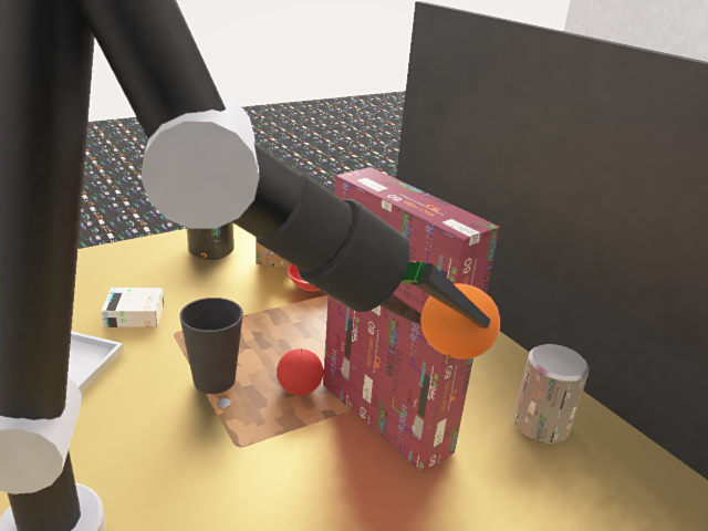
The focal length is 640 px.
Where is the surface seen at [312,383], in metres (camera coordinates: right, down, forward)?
(-0.056, 0.158, 0.855)

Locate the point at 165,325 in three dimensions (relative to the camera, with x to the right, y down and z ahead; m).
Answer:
(-0.299, 0.096, 1.003)

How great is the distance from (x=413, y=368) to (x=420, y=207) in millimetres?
188

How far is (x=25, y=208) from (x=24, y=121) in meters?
0.064

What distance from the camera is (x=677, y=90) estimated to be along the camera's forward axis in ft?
3.124

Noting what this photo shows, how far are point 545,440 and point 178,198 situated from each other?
1.995ft

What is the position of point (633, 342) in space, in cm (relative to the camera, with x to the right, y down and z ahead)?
(48.0, 13.2, 110.8)

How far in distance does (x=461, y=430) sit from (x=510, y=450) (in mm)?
65

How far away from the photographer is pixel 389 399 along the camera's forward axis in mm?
787

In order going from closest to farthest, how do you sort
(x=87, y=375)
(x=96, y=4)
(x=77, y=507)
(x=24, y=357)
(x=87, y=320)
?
(x=96, y=4) → (x=24, y=357) → (x=77, y=507) → (x=87, y=375) → (x=87, y=320)

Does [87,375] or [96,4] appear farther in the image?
[87,375]

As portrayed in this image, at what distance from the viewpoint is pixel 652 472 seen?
804mm

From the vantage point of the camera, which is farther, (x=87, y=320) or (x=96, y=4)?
(x=87, y=320)

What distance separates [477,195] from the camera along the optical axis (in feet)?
4.442

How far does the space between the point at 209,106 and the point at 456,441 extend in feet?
1.776

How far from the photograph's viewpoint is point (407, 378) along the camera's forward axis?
0.748 meters

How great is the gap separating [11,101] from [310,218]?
0.216m

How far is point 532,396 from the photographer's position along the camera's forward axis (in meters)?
0.814

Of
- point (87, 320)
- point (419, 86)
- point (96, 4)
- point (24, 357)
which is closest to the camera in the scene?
point (96, 4)

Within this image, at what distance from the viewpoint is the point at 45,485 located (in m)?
0.559

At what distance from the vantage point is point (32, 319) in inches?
19.40

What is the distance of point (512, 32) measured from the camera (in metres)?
1.184
